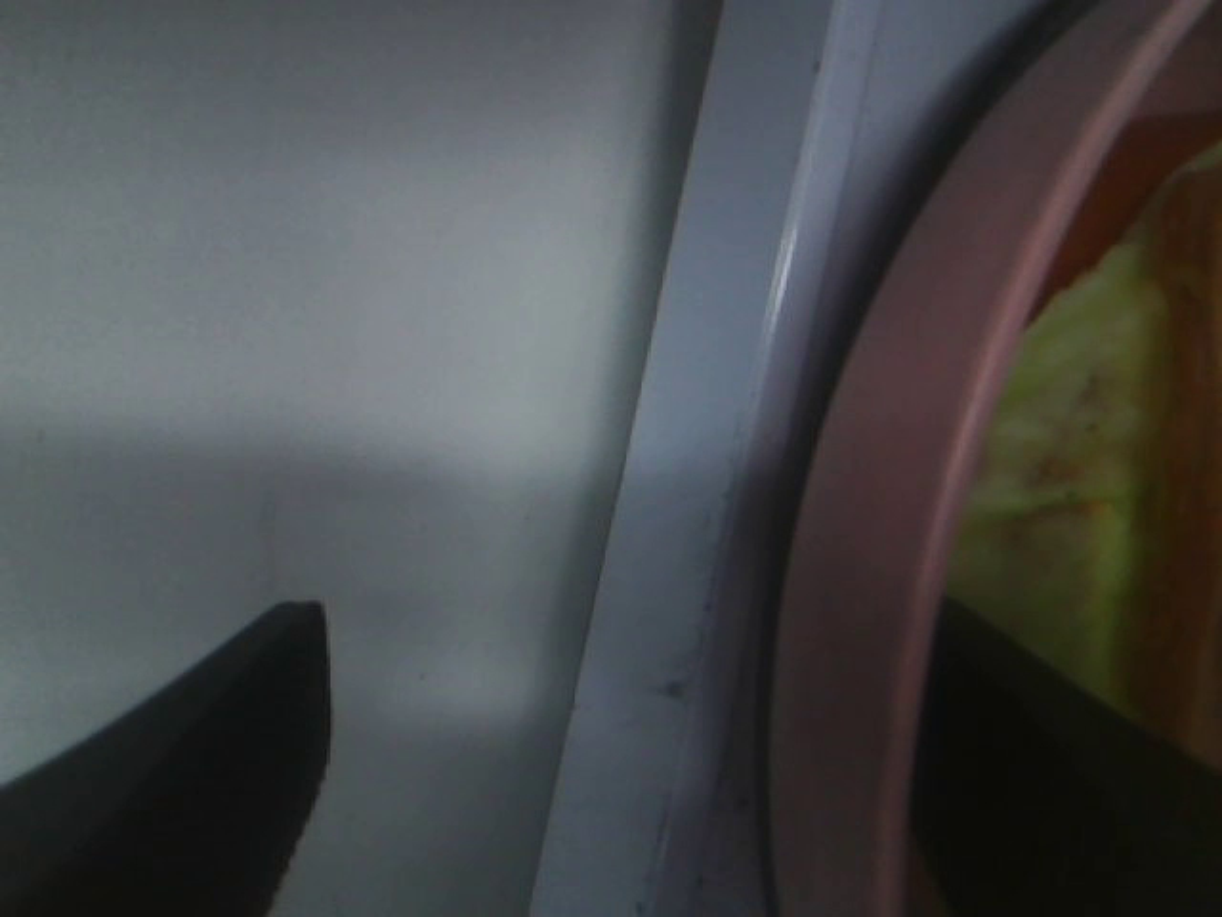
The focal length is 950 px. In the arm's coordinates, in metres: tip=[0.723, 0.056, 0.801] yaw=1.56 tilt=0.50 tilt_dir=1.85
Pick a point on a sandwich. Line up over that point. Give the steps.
Sandwich: pixel (1108, 461)
Going straight down, the gripper lands at: (470, 545)
Gap right in the image ≈ 0.052 m
Gap up in the image ≈ 0.028 m
Image right, in the arm's axes = (cos(yaw), sin(yaw)) = (cos(1.56), sin(1.56)) = (0.011, 1.000)
Image up, in the arm's axes = (-sin(yaw), cos(yaw)) = (-1.000, 0.011)
Move = gap right × image right + gap up × image up = 0.052 × (0.011, 1.000) + 0.028 × (-1.000, 0.011) = (-0.027, 0.052) m
New position = tip + move = (0.723, 0.056) + (-0.027, 0.052) = (0.696, 0.108) m
Length of the move = √((-0.027)² + 0.052²) = 0.059 m
Lined up before moving (within 0.02 m)? 0.059 ≥ 0.02, so no
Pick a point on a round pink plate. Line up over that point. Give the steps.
Round pink plate: pixel (869, 575)
Going straight down, the gripper lands at: (470, 545)
Gap right in the image ≈ 0.011 m
Gap up in the image ≈ 0.022 m (as if seen from straight overhead; perspective puts the point's pixel below the landing spot)
Image right, in the arm's axes = (cos(yaw), sin(yaw)) = (cos(1.56), sin(1.56)) = (0.011, 1.000)
Image up, in the arm's axes = (-sin(yaw), cos(yaw)) = (-1.000, 0.011)
Move = gap right × image right + gap up × image up = 0.011 × (0.011, 1.000) + 0.022 × (-1.000, 0.011) = (-0.022, 0.011) m
New position = tip + move = (0.723, 0.056) + (-0.022, 0.011) = (0.701, 0.067) m
Length of the move = √((-0.022)² + 0.011²) = 0.025 m
Lined up before moving (within 0.02 m)? 0.025 ≥ 0.02, so no
